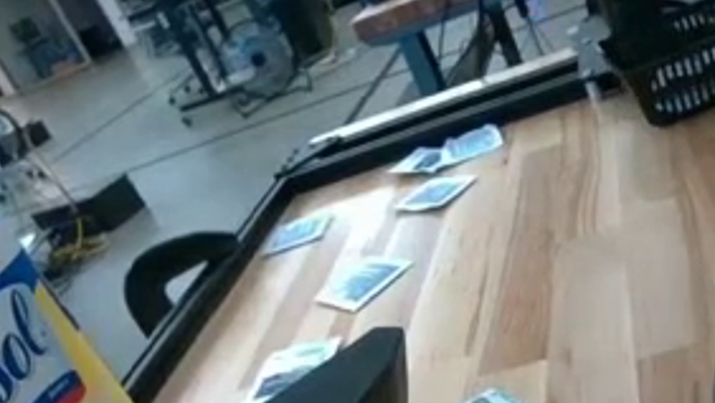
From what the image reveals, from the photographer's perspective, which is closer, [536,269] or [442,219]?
[536,269]

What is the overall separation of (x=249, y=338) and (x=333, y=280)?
0.244 feet

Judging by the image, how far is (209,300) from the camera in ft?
2.189

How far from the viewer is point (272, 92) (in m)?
5.026

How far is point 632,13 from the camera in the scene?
0.661 meters

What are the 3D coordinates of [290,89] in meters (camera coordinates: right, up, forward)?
(-0.360, 0.637, 4.885)

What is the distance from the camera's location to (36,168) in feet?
15.044

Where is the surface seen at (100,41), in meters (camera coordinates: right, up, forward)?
(-1.548, 0.981, 5.459)

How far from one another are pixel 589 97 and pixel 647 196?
254 millimetres

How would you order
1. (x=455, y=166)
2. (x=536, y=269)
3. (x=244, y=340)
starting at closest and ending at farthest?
(x=536, y=269)
(x=244, y=340)
(x=455, y=166)

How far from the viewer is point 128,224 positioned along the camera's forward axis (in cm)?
401.8

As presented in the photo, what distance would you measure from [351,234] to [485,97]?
0.249m

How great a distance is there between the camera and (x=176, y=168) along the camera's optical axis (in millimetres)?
4243

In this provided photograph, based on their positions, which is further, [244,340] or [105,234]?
[105,234]

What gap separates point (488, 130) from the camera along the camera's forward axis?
0.784 meters

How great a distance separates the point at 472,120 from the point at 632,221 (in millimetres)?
323

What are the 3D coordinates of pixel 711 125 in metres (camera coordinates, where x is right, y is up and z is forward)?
(0.265, 0.058, 0.584)

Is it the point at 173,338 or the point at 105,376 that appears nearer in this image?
the point at 105,376

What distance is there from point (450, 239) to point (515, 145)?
0.567 feet

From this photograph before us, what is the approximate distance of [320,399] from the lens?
0.083 meters

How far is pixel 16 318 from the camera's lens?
1.239 feet

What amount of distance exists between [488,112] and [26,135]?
14.083 ft

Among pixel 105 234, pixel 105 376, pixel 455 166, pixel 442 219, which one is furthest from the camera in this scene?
pixel 105 234
